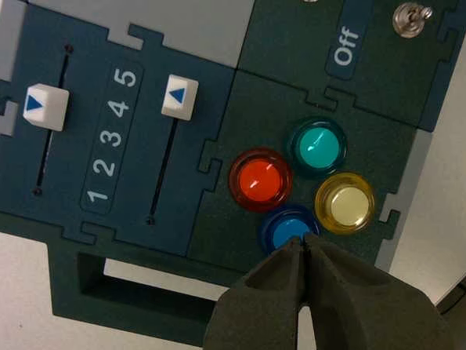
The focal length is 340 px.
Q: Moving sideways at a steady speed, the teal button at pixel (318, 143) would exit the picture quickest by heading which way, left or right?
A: right
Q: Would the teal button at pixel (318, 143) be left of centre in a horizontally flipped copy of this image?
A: yes
